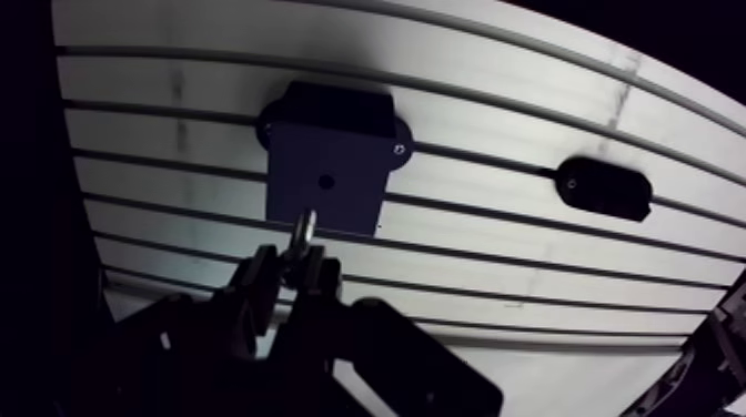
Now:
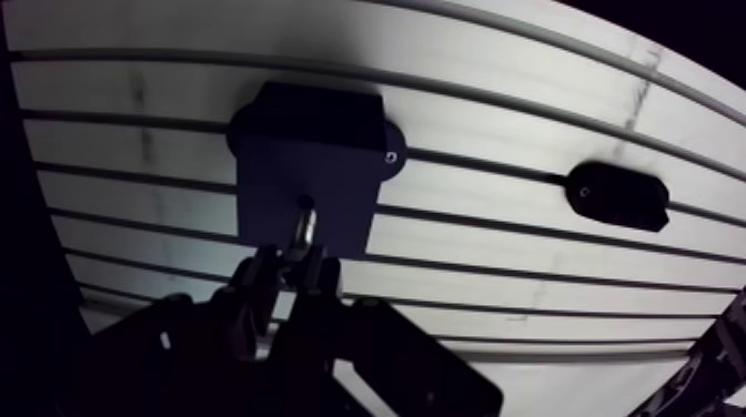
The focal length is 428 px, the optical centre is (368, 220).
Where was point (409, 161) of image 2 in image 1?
[415, 153]
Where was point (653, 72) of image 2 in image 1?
[634, 77]
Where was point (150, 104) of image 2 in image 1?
[187, 98]
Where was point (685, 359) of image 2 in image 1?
[678, 354]
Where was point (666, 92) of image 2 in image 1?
[646, 94]
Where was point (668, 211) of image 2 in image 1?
[653, 204]
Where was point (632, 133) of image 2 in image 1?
[615, 131]
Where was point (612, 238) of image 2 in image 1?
[601, 230]
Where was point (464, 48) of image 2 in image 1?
[463, 55]
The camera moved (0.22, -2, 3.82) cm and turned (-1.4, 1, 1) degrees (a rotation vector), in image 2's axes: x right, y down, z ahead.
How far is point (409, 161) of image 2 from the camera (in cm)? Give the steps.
In image 1: (415, 153)
Lens distortion: small
Corrected for the turn = (415, 153) rotated by (1.4, -1, -1) degrees = (406, 142)
Shift in y = 142 - 161 = -19 px
Pixels from centre = 142 - 220 = -78 px
Depth = (focal length * move down - pixels from centre * move ahead) / shift = (428 * (-2) - (-78) * 3.82) / (-19) = (-856 - (-297.96)) / (-19) = -558.04 / (-19) = 29.4 cm
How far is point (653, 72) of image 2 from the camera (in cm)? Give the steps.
In image 1: (634, 77)
Lens distortion: too large to triangulate
Depth ~ 24.2 cm
